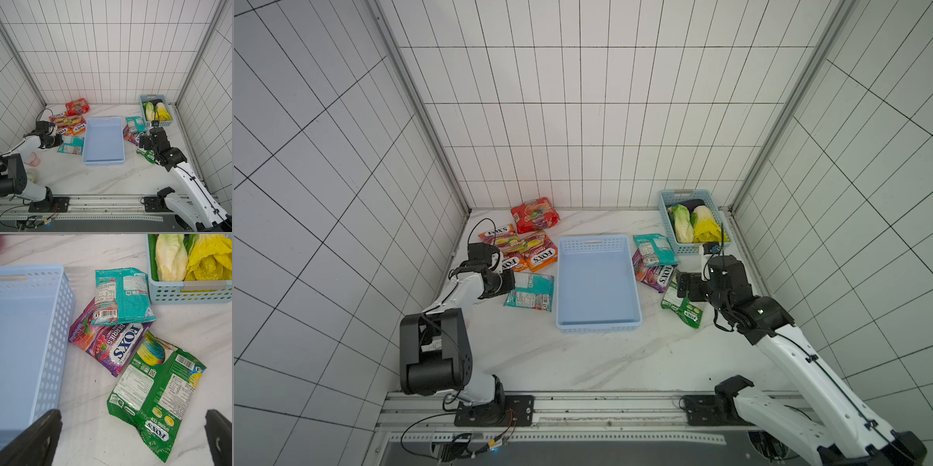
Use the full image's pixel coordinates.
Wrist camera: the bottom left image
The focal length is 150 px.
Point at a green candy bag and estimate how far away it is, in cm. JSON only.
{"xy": [156, 395], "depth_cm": 27.2}
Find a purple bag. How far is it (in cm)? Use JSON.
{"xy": [110, 346], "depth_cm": 30.6}
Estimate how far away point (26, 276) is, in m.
0.333
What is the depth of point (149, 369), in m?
0.291
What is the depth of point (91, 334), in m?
0.318
